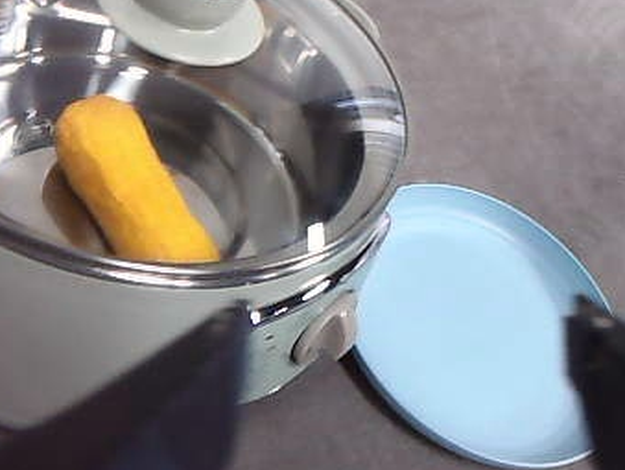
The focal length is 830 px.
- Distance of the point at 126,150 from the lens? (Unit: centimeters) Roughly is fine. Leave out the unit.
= 40
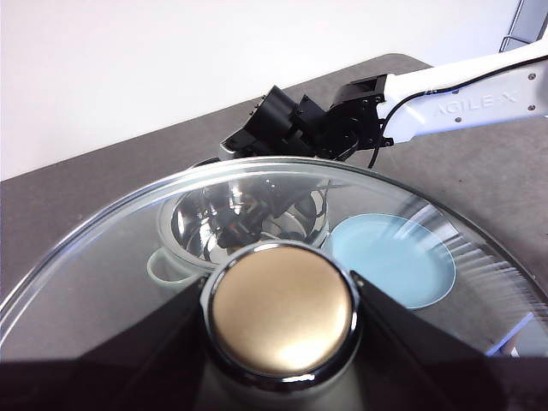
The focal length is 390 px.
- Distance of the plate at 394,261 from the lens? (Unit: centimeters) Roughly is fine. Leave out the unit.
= 58
